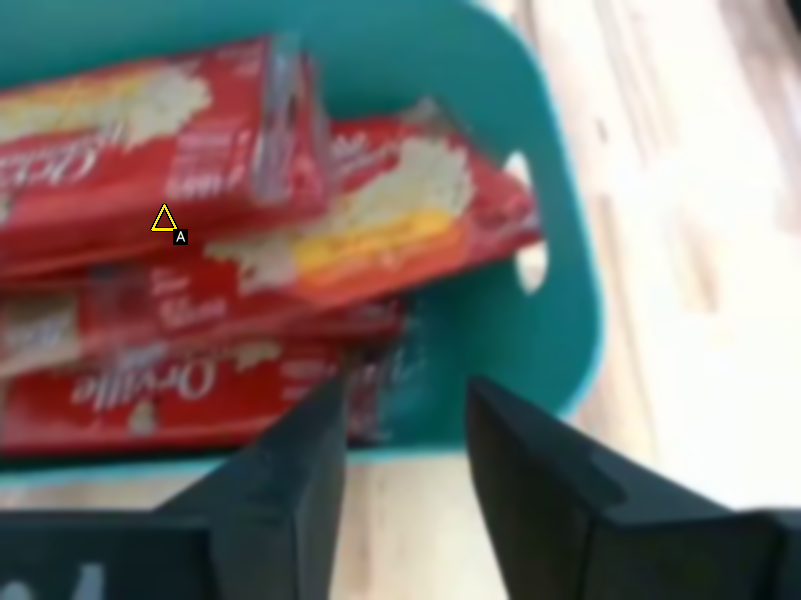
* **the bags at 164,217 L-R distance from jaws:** Left: 0.075 m
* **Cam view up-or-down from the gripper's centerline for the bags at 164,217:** Up
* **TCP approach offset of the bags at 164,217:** 0.078 m
